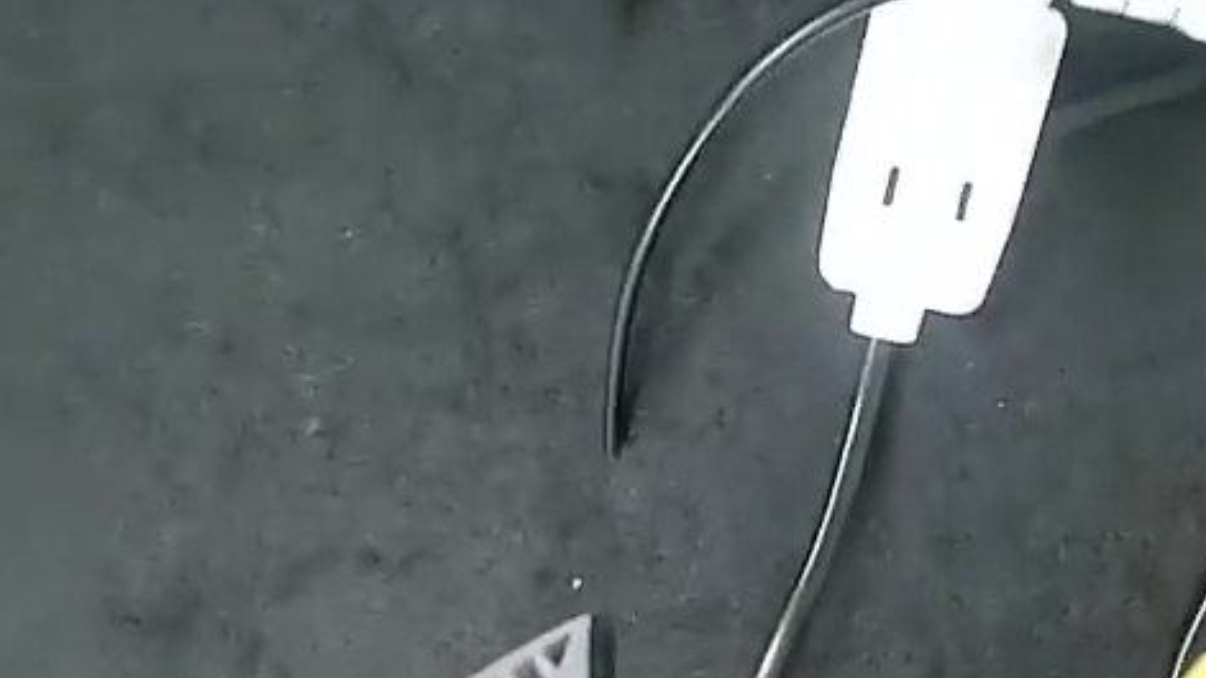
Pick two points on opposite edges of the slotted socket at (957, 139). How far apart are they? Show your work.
Actual span ≈ 3.1 cm
Edge pixels: (847, 112), (1034, 158)
Span in the image = √((1034 − 847)² + (158 − 112)²) = 193 px
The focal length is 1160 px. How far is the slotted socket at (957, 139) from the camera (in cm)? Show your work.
Depth = focal length × actual span / span in the image = 1160 × 3.1 / 193 = 18.6 cm
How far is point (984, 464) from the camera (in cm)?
22.2
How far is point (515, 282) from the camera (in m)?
0.223
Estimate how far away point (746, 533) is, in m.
0.231
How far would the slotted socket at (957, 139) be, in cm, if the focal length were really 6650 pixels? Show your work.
Depth = focal length × actual span / span in the image = 6650 × 3.1 / 193 = 106.8 cm
